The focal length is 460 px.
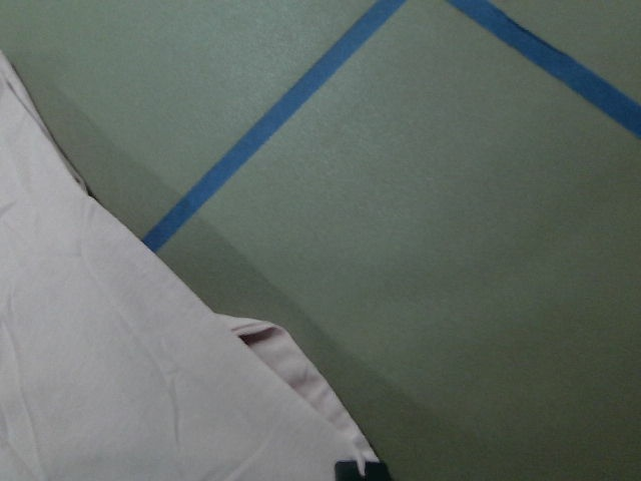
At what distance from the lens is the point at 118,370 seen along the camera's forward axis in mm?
196

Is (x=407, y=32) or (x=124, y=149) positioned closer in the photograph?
(x=407, y=32)

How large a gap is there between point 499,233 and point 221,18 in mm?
163

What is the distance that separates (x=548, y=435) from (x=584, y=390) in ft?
0.06

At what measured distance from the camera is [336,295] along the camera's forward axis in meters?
0.18

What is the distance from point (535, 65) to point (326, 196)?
0.317 feet

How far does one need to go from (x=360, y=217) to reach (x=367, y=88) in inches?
2.22

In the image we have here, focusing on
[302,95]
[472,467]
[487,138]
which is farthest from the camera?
[302,95]

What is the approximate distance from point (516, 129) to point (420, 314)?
0.261ft

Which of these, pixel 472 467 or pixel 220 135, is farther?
pixel 220 135

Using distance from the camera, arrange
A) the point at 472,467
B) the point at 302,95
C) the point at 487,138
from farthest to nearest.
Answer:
the point at 302,95, the point at 487,138, the point at 472,467

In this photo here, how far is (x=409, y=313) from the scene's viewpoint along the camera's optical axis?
6.81 inches

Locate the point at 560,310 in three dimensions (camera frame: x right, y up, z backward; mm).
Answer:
(83, -25, -161)

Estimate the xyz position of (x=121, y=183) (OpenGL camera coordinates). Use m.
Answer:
(-0.094, 0.026, -0.217)

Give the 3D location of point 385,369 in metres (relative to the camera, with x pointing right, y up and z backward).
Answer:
(0.023, -0.048, -0.171)

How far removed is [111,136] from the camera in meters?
0.22

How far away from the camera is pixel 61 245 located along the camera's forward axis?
214 mm

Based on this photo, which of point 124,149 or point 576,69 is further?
point 124,149

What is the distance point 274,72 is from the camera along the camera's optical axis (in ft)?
0.69

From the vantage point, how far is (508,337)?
0.16 meters

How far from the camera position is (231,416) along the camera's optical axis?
0.18 metres

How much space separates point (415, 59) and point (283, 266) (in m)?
0.10

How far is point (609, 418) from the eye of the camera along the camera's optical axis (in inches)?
5.94
